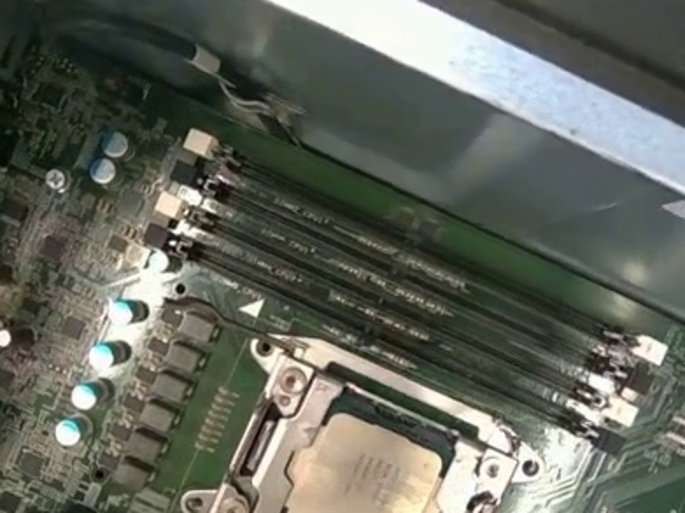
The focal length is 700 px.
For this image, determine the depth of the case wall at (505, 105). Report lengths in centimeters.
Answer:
around 7.5 centimeters
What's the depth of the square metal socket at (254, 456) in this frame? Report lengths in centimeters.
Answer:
around 21.9 centimeters
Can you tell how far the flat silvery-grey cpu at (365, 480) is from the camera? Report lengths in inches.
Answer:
around 8.4 inches
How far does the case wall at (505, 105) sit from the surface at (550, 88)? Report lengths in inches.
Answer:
around 0.2 inches
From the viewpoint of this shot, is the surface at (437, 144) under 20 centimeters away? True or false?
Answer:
true
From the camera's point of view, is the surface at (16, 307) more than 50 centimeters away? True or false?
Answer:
false
